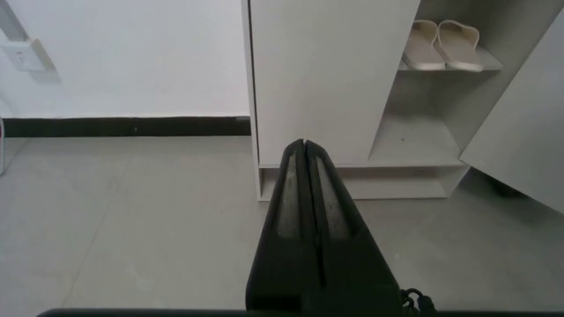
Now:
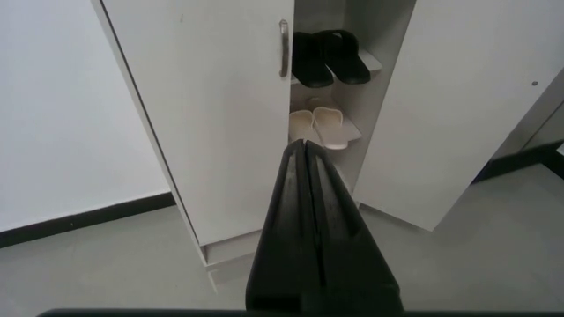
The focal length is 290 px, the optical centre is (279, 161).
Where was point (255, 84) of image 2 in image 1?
out of view
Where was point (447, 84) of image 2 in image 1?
out of view
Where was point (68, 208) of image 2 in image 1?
[135, 109]
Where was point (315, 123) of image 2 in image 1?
[438, 41]
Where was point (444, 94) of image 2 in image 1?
out of view
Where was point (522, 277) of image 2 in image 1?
out of view
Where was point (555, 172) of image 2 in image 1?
out of view
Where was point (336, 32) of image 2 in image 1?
out of view
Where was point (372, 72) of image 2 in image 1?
out of view
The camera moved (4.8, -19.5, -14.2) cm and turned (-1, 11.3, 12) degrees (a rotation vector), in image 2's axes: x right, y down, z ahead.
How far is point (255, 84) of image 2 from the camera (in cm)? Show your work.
Same point in image 1: out of view, so can't triangulate
Estimated depth ~ 45.2 cm
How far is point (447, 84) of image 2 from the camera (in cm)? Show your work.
Same point in image 1: out of view, so can't triangulate
Estimated depth ~ 51.3 cm
